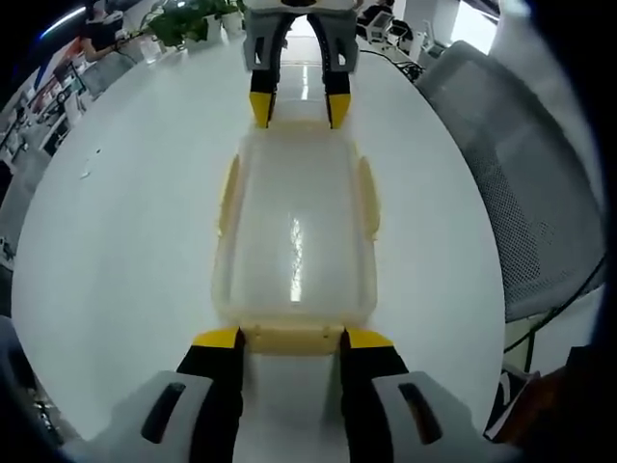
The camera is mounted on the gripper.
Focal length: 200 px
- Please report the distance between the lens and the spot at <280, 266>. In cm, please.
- 13.4 centimeters.
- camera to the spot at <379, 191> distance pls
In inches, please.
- 6.5 inches.
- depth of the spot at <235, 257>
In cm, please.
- 13.6 centimeters.
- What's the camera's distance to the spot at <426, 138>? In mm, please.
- 206 millimeters.
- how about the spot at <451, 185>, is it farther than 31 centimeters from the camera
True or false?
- False.
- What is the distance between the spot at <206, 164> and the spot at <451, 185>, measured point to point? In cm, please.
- 26.2 centimeters.
